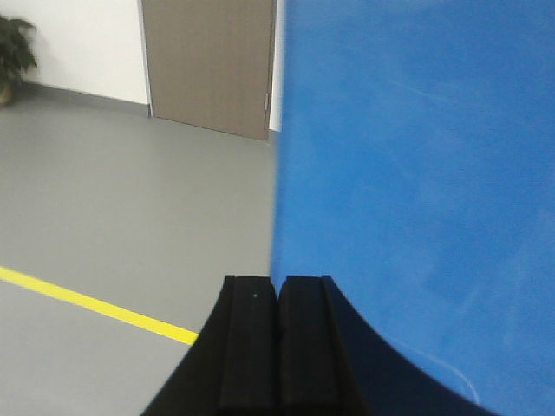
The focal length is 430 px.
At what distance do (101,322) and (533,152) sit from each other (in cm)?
168.5

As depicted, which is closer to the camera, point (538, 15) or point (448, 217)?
point (538, 15)

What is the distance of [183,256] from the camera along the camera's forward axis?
6.515 feet

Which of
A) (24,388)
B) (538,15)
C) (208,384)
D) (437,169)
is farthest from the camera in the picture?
(24,388)

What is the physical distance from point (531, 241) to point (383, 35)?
14.8 cm

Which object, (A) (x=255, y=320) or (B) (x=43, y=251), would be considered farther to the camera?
(B) (x=43, y=251)

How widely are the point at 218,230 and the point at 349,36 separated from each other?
1.983 m

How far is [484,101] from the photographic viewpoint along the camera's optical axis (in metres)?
0.229

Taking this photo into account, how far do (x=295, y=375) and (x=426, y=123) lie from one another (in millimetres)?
195

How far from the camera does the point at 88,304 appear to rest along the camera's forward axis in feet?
5.589

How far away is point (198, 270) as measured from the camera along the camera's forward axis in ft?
6.278

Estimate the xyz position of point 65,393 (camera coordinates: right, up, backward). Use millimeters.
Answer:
(-672, -637, -1377)

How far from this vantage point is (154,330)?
1614 millimetres

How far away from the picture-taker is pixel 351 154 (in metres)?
0.258

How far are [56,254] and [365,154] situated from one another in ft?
6.579

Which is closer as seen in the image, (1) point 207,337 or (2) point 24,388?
(1) point 207,337

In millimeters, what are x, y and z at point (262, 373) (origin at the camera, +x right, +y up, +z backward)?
(-3, -33, -78)

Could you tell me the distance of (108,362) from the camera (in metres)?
1.484

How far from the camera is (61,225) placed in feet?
6.973

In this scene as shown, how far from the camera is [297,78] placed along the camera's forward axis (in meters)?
0.250

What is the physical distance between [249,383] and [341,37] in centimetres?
20.2

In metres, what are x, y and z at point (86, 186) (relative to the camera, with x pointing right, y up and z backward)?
(-1.076, 0.044, -2.442)

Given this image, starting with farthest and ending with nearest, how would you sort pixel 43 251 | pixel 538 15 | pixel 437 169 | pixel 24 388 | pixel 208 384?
1. pixel 43 251
2. pixel 24 388
3. pixel 437 169
4. pixel 538 15
5. pixel 208 384
